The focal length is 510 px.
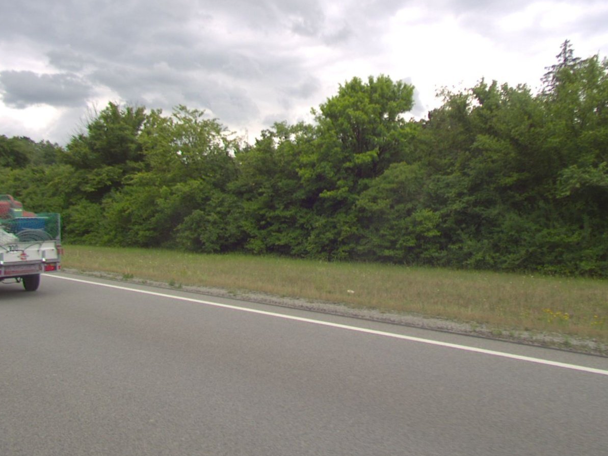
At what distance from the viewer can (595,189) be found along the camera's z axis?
652 inches

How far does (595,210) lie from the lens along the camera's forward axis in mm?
16629

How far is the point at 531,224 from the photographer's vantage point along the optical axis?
17786mm

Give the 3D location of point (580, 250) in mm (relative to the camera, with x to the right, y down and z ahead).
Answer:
(9371, 762, 16909)

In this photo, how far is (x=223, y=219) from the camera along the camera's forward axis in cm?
2844

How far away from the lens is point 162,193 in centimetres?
3515

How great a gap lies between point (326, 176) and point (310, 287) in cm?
967

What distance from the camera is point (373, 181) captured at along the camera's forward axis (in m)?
21.1

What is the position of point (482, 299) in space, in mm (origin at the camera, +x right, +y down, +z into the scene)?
(4125, 1608, 11630)

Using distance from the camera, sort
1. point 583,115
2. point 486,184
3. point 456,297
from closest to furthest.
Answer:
point 456,297 < point 583,115 < point 486,184

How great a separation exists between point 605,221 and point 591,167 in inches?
95.1

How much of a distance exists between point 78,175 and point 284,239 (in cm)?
2322

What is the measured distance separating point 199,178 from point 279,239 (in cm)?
1102

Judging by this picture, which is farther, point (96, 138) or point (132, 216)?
point (96, 138)

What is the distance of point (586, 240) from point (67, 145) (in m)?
37.9

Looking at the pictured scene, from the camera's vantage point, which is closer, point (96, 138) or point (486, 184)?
point (486, 184)

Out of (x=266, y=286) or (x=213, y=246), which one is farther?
(x=213, y=246)

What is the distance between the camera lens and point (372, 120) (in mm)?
22873

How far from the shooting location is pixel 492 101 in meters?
20.3

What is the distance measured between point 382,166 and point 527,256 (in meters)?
9.19

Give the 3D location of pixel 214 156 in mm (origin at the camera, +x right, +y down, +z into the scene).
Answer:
(-5447, -4268, 31247)

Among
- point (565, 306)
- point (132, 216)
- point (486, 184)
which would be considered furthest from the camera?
point (132, 216)

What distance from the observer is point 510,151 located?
18242mm
